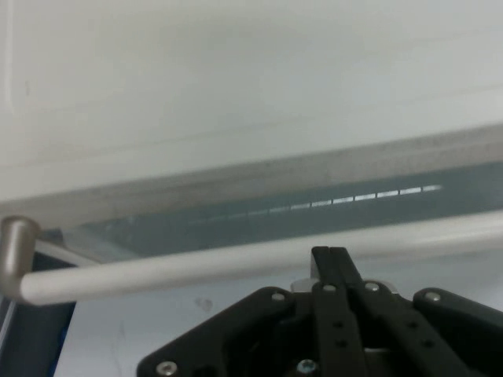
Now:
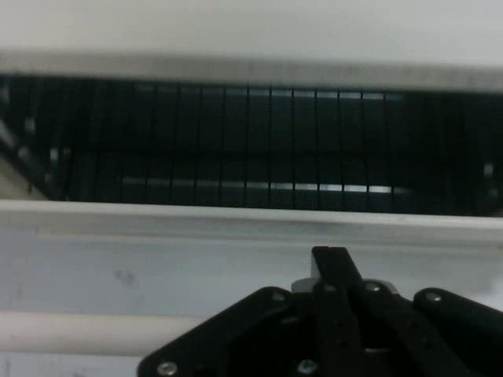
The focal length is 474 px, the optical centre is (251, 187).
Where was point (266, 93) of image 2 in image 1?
hidden
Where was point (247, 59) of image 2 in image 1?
[262, 164]
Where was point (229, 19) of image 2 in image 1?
[244, 136]
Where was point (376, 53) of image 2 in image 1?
[356, 142]
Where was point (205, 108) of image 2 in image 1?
hidden
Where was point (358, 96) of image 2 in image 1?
hidden
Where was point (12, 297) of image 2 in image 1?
[118, 333]
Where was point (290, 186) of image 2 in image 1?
[330, 201]
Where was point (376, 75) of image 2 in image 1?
[361, 155]
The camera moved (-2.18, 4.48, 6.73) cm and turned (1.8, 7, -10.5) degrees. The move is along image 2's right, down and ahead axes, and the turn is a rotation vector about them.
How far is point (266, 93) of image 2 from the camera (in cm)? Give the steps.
In image 1: hidden, so can't triangulate
Estimated depth ≈ 52.2 cm
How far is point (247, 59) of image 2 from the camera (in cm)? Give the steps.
In image 1: (262, 164)
Lens distortion: small
Without the rotation = (262, 164) rotated by (-1.8, -7, 10.5) degrees = (207, 176)
Disparity in y = 176 − 59 = 117 px
Pixels from centre = 176 − 187 = -11 px
Depth = (focal length × move down − pixels from centre × move ahead) ÷ disparity = (474 × 4.48 − (-11) × 6.73) ÷ 117 = (2123.52 − (-74.03)) ÷ 117 = 2197.55 ÷ 117 = 18.8 cm
